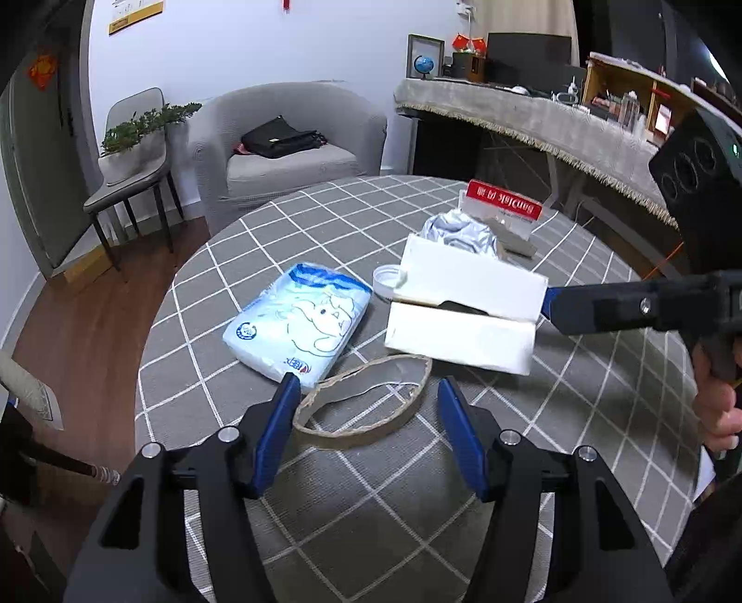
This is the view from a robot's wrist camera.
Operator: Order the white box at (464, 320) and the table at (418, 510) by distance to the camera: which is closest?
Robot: the table
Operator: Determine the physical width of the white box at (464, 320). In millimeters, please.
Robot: 24 millimeters
